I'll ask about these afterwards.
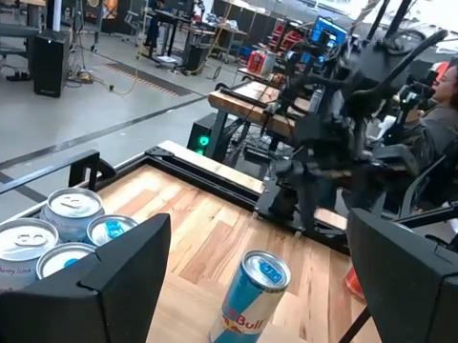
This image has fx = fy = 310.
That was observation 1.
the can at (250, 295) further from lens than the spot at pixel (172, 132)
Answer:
no
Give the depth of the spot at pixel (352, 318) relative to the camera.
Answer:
54.0 centimetres
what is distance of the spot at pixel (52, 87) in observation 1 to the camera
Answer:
321.9 centimetres
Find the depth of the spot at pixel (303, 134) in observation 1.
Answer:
39.3 centimetres
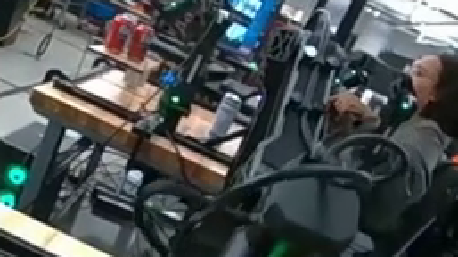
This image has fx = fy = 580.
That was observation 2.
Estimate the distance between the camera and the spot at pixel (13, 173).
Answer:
214.8 centimetres
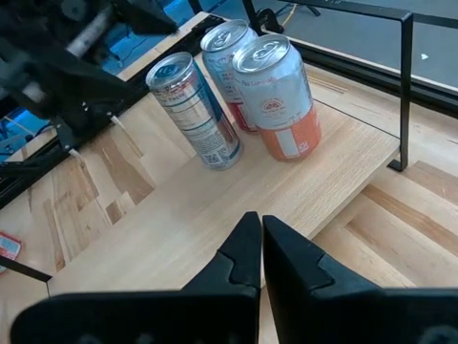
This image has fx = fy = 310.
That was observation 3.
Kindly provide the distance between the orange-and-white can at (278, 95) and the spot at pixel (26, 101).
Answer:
21.9 centimetres
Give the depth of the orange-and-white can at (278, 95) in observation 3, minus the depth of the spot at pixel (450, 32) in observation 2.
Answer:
-481.8 centimetres
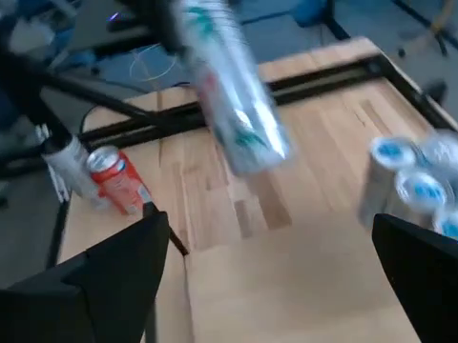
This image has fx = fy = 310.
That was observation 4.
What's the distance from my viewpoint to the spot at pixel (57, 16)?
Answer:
244.2 centimetres
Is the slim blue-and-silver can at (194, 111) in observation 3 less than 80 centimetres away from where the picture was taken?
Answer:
yes
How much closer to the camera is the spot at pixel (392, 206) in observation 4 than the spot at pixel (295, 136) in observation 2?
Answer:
21.1 centimetres
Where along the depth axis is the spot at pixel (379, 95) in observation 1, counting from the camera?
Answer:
37.5 centimetres
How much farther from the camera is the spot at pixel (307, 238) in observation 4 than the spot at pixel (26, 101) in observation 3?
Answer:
16.1 centimetres
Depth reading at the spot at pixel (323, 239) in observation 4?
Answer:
42.5 centimetres
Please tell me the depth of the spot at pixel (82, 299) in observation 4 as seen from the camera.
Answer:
6.0 centimetres
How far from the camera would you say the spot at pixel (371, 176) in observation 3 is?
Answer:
29.9 centimetres
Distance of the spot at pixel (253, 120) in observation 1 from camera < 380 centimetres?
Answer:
yes
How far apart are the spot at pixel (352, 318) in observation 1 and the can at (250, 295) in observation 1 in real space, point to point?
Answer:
33.6 centimetres
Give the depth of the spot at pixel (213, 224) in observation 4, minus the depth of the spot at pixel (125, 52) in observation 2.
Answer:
-153.7 centimetres
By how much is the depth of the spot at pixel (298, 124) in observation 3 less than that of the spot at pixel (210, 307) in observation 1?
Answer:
11.5 centimetres
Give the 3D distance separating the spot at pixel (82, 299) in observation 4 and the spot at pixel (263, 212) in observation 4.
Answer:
47.5 centimetres
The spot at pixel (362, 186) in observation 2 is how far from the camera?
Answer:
41.0 centimetres
